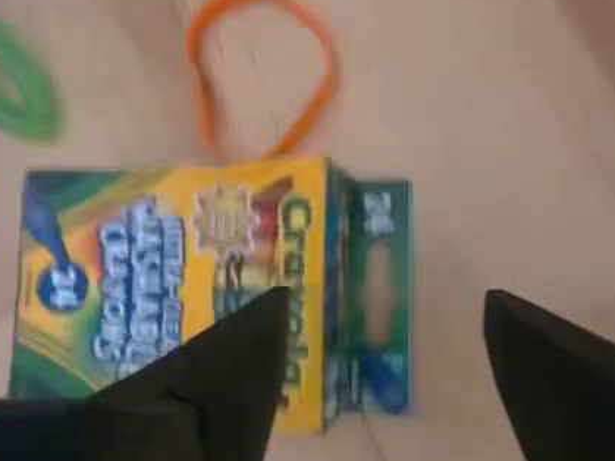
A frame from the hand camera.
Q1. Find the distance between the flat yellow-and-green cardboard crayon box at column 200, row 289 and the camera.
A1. The photo places the flat yellow-and-green cardboard crayon box at column 200, row 289 at a depth of 132 millimetres.

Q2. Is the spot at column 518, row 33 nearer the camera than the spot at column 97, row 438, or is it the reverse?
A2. In the depth comparison of the spot at column 518, row 33 and the spot at column 97, row 438, the closer one is the spot at column 97, row 438.

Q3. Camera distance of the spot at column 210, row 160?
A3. The photo places the spot at column 210, row 160 at a depth of 166 millimetres.

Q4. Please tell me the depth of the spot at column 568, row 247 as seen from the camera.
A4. The spot at column 568, row 247 appears at a camera distance of 130 millimetres.

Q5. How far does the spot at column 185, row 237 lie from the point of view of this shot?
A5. From the lens, the spot at column 185, row 237 is about 135 millimetres away.

